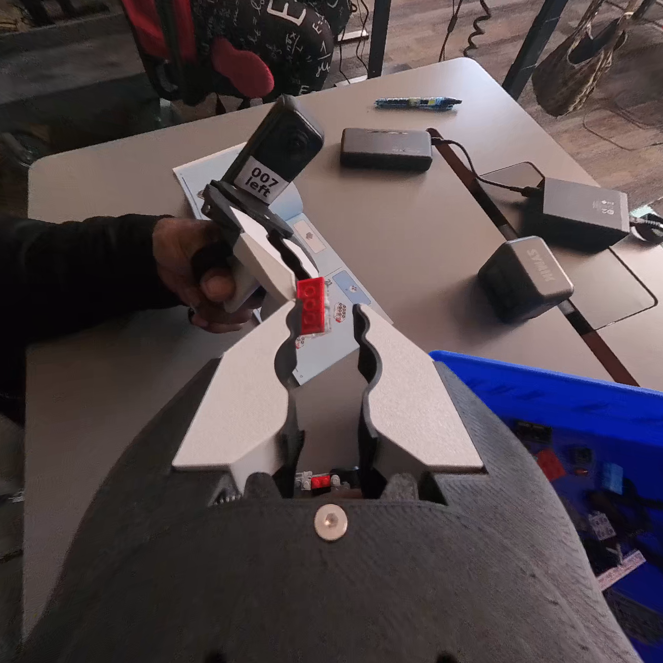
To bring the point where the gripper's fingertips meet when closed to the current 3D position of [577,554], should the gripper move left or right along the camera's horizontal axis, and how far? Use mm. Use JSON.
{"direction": "right", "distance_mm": 47}

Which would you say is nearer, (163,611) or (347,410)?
(163,611)

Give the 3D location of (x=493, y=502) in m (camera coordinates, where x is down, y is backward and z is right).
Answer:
(0.036, -0.058, 0.034)

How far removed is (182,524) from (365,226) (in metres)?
0.371

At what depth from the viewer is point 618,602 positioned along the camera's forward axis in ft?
0.719

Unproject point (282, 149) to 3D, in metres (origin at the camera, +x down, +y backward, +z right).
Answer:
(-0.150, -0.230, -0.041)

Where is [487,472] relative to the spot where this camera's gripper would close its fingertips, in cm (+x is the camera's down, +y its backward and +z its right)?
(4.7, 9.0, 3.7)

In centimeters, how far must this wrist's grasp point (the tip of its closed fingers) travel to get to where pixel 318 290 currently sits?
1.1

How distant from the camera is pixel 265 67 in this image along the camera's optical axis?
86.3cm

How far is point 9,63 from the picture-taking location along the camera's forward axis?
57.04 inches

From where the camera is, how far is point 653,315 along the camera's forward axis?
32.1 cm

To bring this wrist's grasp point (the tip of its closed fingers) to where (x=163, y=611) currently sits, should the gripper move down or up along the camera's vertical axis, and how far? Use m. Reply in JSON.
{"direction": "down", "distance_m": 0.055}

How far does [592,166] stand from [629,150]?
0.290 m

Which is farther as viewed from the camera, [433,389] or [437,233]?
[437,233]

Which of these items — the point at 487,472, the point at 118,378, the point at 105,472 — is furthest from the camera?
the point at 118,378

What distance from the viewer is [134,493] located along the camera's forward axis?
2.26 inches

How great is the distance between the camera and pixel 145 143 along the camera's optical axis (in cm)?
42.8

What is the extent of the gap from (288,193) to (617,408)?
15.11 inches

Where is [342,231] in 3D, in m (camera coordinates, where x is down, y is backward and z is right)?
(-0.132, -0.366, 0.014)

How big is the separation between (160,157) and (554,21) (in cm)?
139.1

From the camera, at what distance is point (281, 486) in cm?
25.2

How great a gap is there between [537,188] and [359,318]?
39.7cm

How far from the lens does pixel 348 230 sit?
367 millimetres

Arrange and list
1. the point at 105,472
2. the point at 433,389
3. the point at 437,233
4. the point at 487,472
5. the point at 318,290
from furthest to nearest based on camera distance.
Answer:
the point at 437,233 → the point at 105,472 → the point at 318,290 → the point at 433,389 → the point at 487,472

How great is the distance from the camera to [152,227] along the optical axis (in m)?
0.243

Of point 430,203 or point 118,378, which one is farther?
point 430,203

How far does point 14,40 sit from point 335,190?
7.832 feet
